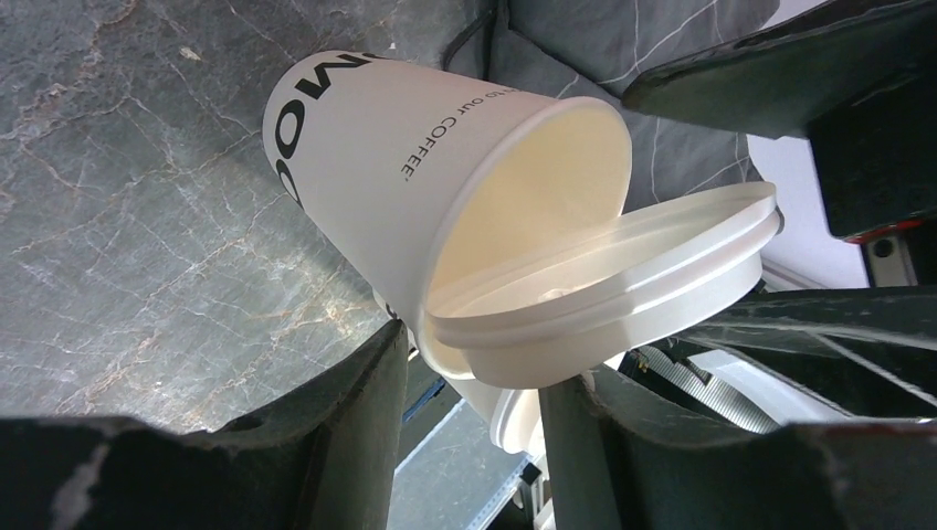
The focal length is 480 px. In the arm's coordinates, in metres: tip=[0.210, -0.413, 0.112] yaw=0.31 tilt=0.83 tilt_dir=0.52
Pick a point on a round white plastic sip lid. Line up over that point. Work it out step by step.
Round white plastic sip lid: at (642, 275)
Spot straight below the gripper: (294, 202)
Error right in the image ≈ -0.003 m
Error up in the image ≈ 0.053 m, after correcting for the viewing angle (in raw pixels, the point is below the landing spot)
Image right, in the arm's axes = (cos(yaw), sin(yaw)) = (cos(0.31), sin(0.31)) = (0.952, 0.305)
Image up, in the arm's axes = (-sin(yaw), cos(yaw)) = (-0.305, 0.952)
Move = error right × image right + error up × image up = -0.003 × (0.952, 0.305) + 0.053 × (-0.305, 0.952) = (-0.019, 0.050) m
Goal = tip + move = (0.210, -0.413) + (-0.019, 0.050) = (0.191, -0.363) m
Distance to move = √((-0.019)² + 0.050²) = 0.053 m
Already lined up (within 0.02 m)? 0.053 ≥ 0.02, so no
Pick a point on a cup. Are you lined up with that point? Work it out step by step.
Cup: at (443, 168)
Spot straight below the gripper: (294, 202)
Error right in the image ≈ -0.003 m
Error up in the image ≈ 0.056 m
Image right, in the arm's axes = (cos(yaw), sin(yaw)) = (cos(0.31), sin(0.31)) = (0.952, 0.305)
Image up, in the arm's axes = (-sin(yaw), cos(yaw)) = (-0.305, 0.952)
Move = error right × image right + error up × image up = -0.003 × (0.952, 0.305) + 0.056 × (-0.305, 0.952) = (-0.020, 0.052) m
Goal = tip + move = (0.210, -0.413) + (-0.020, 0.052) = (0.190, -0.361) m
Distance to move = √((-0.020)² + 0.052²) = 0.056 m
Lined up (within 0.02 m)? 0.056 ≥ 0.02, so no
